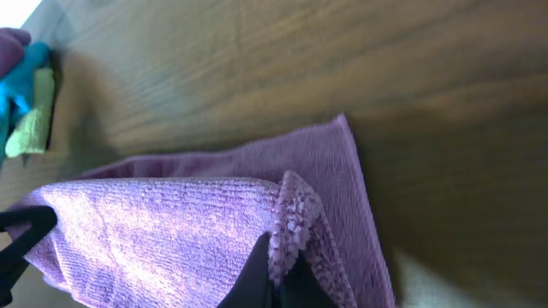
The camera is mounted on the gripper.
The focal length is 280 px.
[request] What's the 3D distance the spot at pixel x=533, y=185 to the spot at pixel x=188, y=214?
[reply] My estimate is 149 millimetres.
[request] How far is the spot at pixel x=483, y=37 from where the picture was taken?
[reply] It's 107 millimetres away.
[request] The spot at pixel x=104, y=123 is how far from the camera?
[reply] 269 millimetres.
